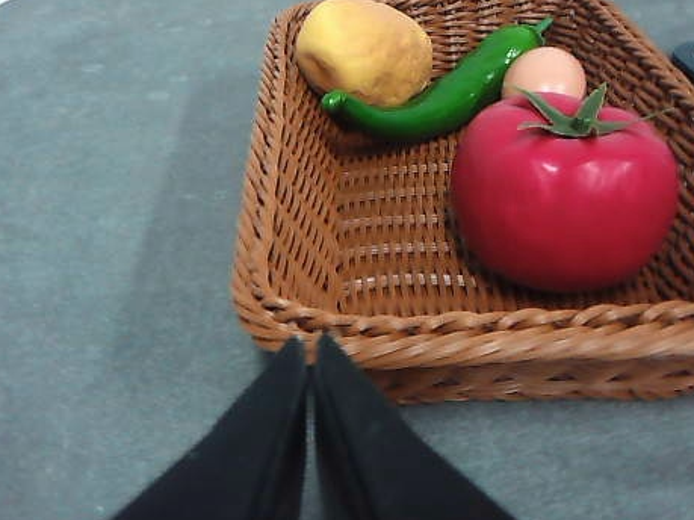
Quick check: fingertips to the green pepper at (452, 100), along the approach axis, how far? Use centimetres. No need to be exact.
27cm
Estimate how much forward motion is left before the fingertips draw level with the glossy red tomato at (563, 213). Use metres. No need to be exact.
0.12m
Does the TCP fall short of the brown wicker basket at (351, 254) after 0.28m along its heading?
No
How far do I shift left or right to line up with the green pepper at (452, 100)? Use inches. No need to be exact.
Right 3in
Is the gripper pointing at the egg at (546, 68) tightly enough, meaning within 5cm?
No
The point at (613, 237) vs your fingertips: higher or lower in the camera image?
Higher
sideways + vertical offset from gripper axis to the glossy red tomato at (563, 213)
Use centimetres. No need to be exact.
Right 9cm; down 2cm
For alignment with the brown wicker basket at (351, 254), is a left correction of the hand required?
No
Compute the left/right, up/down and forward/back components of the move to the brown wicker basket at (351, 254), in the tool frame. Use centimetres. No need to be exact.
Right 2cm; down 6cm; forward 18cm
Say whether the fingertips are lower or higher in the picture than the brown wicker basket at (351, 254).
Lower
